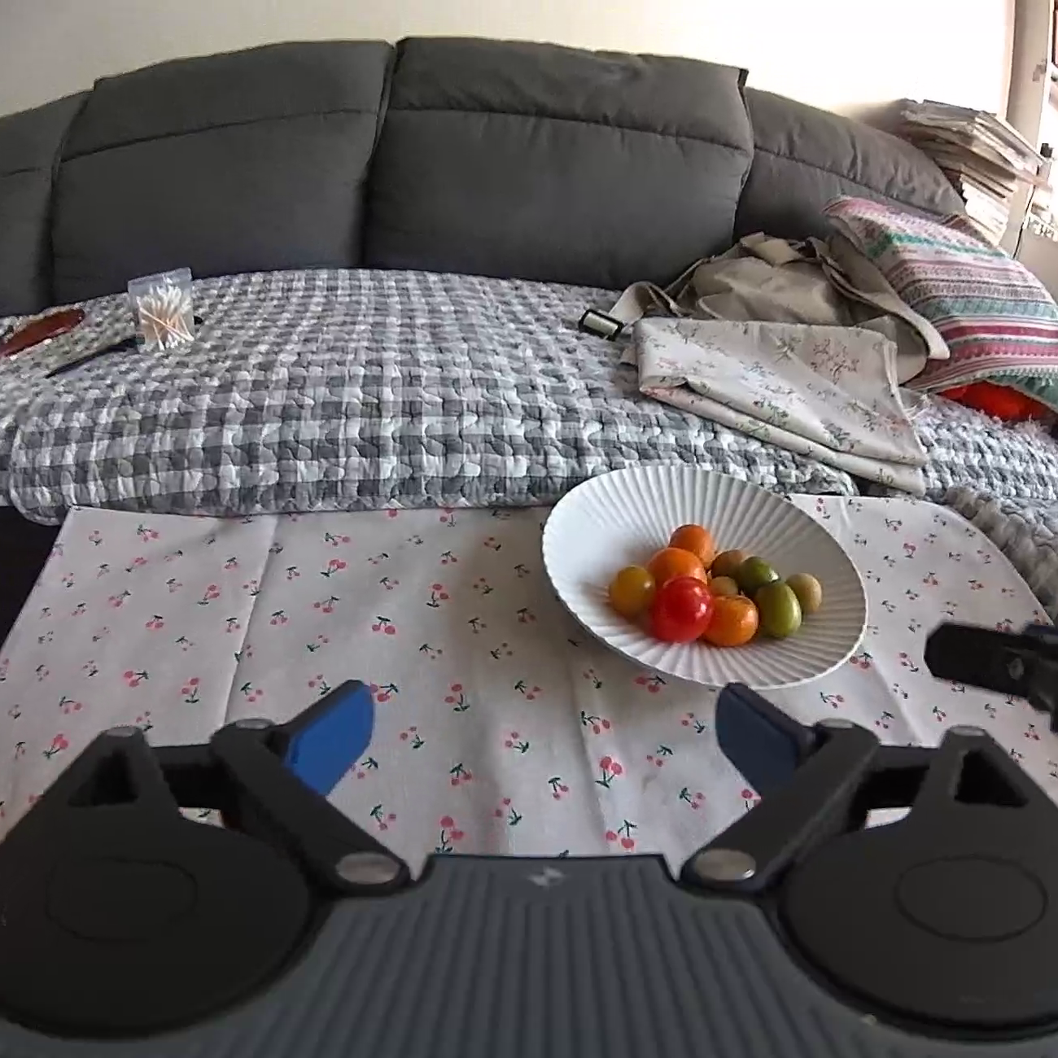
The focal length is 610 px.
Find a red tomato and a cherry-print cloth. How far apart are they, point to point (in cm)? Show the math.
Red tomato: at (681, 608), depth: about 33.1 cm
Cherry-print cloth: at (518, 736), depth: about 30.4 cm
Difference in the image plane: about 11.0 cm
Depth difference = 33.1 - 30.4 = 2.7 cm
Straight-line distance = sqrt(difference in the image plane^2 + depth difference^2) = sqrt(11.0^2 + 2.7^2) = 11.3 cm
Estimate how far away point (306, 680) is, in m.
0.32
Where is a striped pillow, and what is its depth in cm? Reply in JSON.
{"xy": [1007, 332], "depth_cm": 56.8}
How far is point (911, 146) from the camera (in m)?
0.88
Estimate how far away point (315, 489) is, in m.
0.42
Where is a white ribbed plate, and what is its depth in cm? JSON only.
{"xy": [614, 519], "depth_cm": 42.4}
